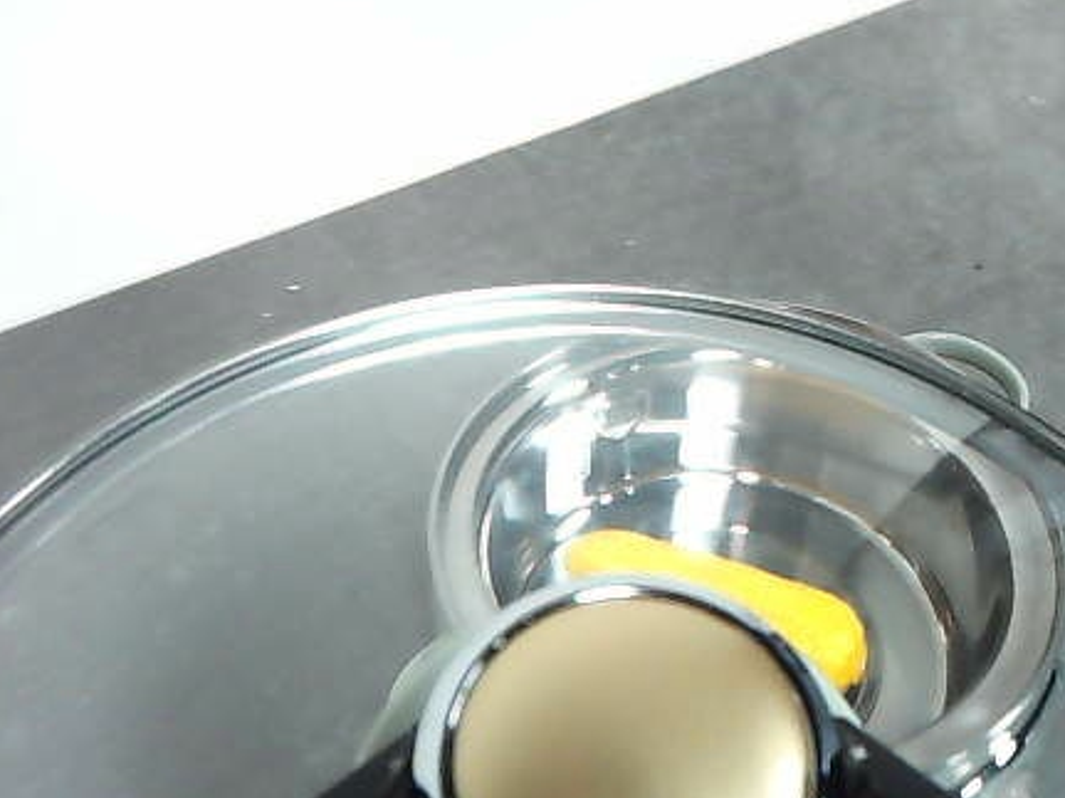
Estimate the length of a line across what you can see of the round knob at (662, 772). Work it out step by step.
Actual span ≈ 3.4 cm
Edges: (450, 772), (814, 772)
Apparent span = 814 - 450 = 364 px
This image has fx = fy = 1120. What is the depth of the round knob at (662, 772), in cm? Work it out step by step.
Depth = focal length × actual span / apparent span = 1120 × 3.4 / 364 = 10.5 cm
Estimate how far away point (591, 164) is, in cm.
80.1
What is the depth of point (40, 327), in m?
0.684
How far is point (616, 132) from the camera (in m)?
0.828
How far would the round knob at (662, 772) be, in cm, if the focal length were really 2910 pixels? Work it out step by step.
Depth = focal length × actual span / apparent span = 2910 × 3.4 / 364 = 27.2 cm
